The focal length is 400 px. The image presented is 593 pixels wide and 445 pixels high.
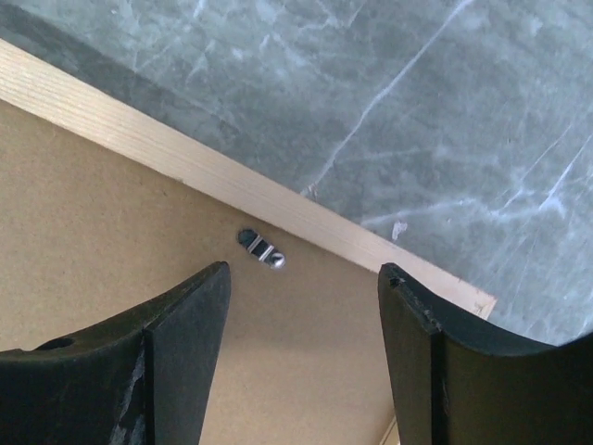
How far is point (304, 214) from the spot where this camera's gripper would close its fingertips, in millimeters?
25

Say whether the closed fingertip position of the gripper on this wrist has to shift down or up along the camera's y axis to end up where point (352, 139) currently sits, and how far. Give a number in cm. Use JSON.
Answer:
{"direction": "up", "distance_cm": 5.4}

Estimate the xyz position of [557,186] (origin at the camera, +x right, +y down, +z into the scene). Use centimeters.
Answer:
(15.1, -2.1, 22.3)

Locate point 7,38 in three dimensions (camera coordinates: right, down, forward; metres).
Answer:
(-0.087, -0.056, 0.125)

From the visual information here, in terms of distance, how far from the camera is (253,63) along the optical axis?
151 mm

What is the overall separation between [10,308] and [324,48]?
5.84 inches

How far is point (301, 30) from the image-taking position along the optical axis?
0.504 feet

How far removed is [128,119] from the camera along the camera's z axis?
12.9cm

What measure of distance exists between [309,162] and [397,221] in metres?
0.054

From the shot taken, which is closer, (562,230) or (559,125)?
(559,125)

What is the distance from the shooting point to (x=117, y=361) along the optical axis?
2.72 inches

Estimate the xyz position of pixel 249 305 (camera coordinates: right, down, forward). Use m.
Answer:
(-0.020, 0.035, 0.171)

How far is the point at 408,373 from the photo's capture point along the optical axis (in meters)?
0.097

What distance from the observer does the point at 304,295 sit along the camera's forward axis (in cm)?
17.7

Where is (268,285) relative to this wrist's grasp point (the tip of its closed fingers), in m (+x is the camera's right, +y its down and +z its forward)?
(-0.014, 0.008, 0.022)

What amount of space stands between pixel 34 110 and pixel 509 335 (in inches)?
5.47

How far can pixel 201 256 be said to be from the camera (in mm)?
161

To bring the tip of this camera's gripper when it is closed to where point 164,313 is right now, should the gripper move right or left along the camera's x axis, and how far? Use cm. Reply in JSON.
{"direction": "left", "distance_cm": 3.3}

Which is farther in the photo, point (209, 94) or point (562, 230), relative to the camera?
point (562, 230)

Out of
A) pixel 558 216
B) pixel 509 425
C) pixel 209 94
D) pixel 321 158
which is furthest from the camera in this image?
pixel 558 216

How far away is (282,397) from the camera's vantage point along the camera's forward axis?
0.617 feet

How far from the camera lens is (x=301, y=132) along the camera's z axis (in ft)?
0.536

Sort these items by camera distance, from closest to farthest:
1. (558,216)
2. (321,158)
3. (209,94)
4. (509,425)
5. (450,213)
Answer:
1. (509,425)
2. (209,94)
3. (321,158)
4. (450,213)
5. (558,216)

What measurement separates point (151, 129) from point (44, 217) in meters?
0.048

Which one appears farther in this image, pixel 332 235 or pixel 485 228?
pixel 485 228

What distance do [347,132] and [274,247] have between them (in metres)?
0.058

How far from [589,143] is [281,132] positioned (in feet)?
0.617
